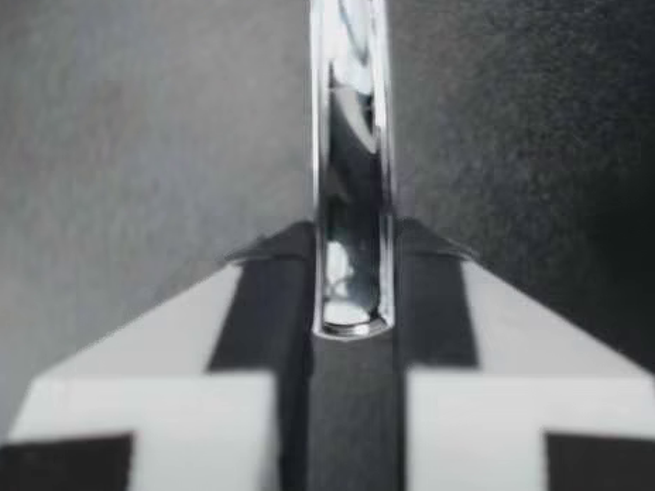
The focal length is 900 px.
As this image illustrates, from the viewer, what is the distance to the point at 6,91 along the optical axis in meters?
0.277

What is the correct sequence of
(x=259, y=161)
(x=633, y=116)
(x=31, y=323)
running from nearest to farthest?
1. (x=633, y=116)
2. (x=259, y=161)
3. (x=31, y=323)

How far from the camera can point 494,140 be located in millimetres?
228

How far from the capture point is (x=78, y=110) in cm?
26.8

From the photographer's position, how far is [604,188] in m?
0.219

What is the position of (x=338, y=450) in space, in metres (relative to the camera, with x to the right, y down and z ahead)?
(0.003, 0.059, 0.257)

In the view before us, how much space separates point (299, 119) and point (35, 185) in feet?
0.298

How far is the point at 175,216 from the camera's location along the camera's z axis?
0.856 feet

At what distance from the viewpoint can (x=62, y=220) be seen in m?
0.276

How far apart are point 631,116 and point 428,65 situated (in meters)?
0.052

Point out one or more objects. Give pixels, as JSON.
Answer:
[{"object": "fork handle", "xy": [350, 112]}]

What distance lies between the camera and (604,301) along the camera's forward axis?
22.3 centimetres

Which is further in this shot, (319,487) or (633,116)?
(319,487)

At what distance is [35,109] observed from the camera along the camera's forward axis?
10.77 inches

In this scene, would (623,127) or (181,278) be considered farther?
(181,278)

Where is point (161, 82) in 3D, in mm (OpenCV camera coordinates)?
(-47, -46, 256)

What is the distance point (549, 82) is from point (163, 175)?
0.365ft

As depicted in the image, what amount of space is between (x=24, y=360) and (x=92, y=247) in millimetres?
47
